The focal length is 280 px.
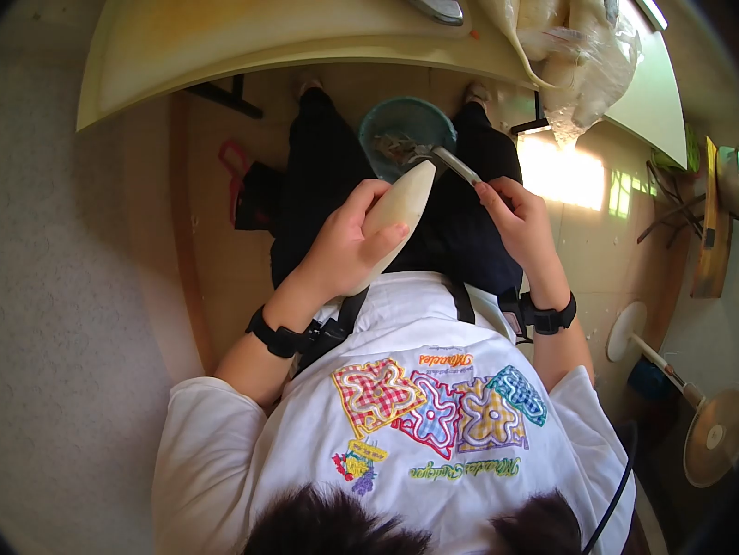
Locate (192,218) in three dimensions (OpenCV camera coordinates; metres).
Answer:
(-0.710, -0.241, 0.965)

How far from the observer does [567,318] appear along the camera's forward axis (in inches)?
11.00

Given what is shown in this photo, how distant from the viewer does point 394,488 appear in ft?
0.524

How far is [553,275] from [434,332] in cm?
15.6

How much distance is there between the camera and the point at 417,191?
0.252 m

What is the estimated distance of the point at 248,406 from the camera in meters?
0.266

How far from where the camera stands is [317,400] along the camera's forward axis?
216 mm

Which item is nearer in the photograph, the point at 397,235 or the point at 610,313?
the point at 397,235

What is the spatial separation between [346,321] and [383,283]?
0.077 metres

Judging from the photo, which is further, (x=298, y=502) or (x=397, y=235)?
(x=397, y=235)

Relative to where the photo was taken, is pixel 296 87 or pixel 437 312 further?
pixel 296 87

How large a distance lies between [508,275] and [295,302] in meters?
0.328

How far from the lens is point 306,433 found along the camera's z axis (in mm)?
187

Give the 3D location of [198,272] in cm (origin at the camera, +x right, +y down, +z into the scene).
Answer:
(-71.6, -2.0, 103.7)

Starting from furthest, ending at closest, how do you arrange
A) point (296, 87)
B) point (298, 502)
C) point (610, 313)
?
point (610, 313) → point (296, 87) → point (298, 502)

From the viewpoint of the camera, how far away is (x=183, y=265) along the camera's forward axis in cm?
93.0

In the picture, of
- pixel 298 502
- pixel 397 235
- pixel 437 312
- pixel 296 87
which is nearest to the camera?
pixel 298 502

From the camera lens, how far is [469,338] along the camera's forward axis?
0.310 metres

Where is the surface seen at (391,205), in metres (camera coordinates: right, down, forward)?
(0.021, -0.067, 0.260)

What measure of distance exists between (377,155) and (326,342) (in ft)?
2.496

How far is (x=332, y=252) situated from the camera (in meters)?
0.265

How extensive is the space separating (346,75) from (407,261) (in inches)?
27.92

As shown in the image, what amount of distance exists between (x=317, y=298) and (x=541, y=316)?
267mm
